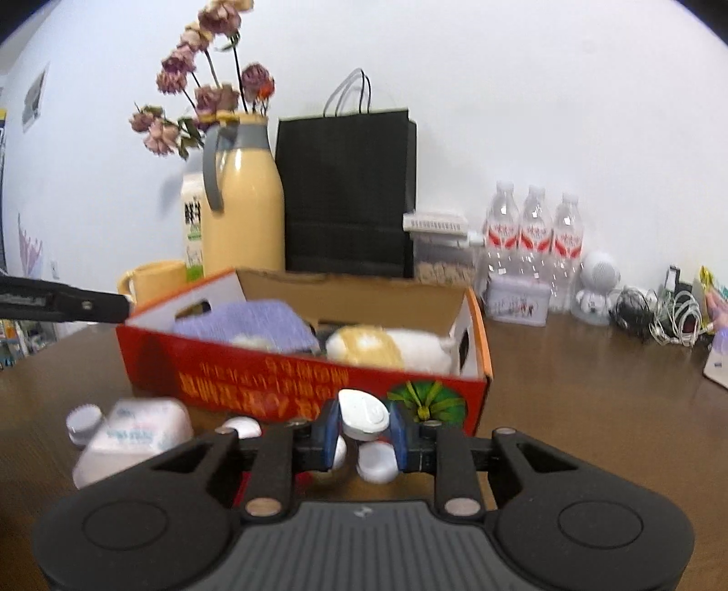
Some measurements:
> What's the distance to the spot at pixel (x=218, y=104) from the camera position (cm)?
Roughly 44.6 centimeters.
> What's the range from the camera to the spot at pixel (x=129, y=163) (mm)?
I'd say 766 millimeters.
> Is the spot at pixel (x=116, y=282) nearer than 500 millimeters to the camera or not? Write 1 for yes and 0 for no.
0
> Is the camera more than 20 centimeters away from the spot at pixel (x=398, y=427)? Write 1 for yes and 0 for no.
0
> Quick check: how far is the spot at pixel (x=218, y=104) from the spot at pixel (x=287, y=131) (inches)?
Somewhere around 5.6 inches.
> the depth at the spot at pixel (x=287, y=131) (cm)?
About 53.3 centimeters.
